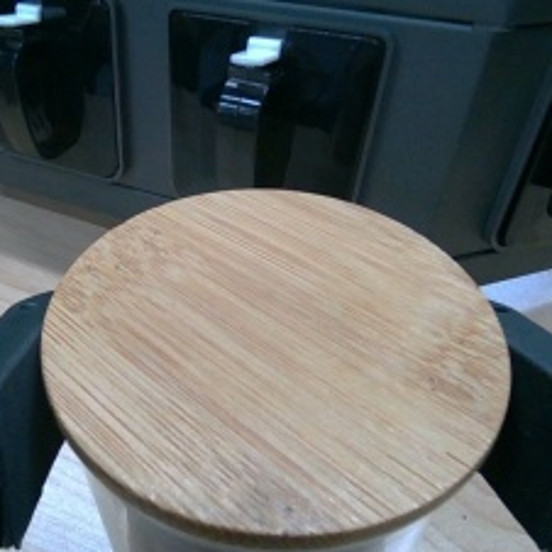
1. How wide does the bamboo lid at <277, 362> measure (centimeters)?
5.3
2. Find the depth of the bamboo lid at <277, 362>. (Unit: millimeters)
61
